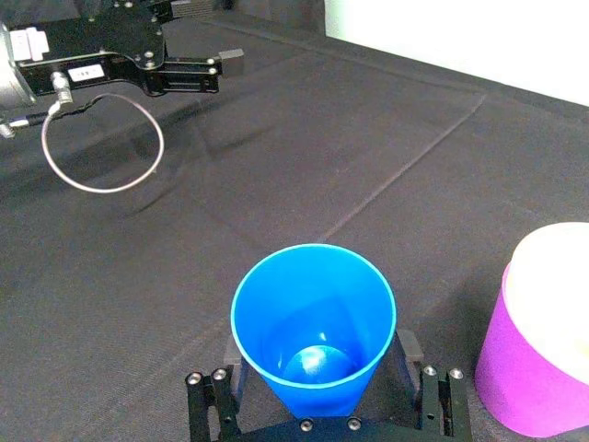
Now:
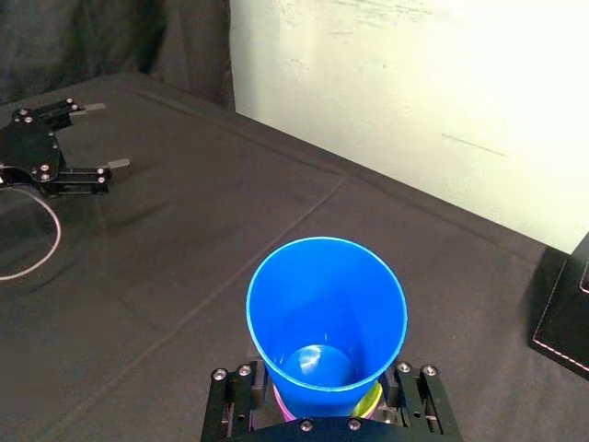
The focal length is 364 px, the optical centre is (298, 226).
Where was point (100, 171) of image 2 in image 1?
[211, 62]
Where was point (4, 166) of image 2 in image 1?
[104, 51]
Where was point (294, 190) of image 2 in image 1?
[421, 111]
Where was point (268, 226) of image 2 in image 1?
[397, 148]
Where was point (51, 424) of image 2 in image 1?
[166, 355]
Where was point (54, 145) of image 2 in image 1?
[158, 32]
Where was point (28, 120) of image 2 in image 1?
[129, 5]
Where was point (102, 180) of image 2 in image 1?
[213, 71]
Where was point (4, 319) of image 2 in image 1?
[107, 241]
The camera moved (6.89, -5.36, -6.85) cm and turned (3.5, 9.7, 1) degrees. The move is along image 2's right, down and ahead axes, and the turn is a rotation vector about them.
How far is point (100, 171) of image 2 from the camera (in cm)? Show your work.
In image 1: (211, 62)
Lens distortion: small
With the camera's turn undone = (211, 62) rotated by (-3.5, -9.7, -1) degrees = (143, 82)
Shift in y = 82 − 171 = -89 px
Pixels from centre = 82 − 226 = -144 px
Depth = (focal length × move down − pixels from centre × move ahead) / shift = (364 × (-5.36) − (-144) × (-6.85)) / (-89) = (-1951.04 − 986.4) / (-89) = -2937.44 / (-89) = 33.0 cm
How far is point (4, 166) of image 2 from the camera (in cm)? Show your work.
In image 1: (104, 51)
Lens distortion: small
With the camera's turn undone = (104, 51) rotated by (-3.5, -9.7, -1) degrees = (20, 64)
Shift in y = 64 − 166 = -102 px
Pixels from centre = 64 − 226 = -162 px
Depth = (focal length × move down − pixels from centre × move ahead) / shift = (364 × (-5.36) − (-162) × (-6.85)) / (-102) = (-1951.04 − 1109.7) / (-102) = -3060.74 / (-102) = 30.0 cm
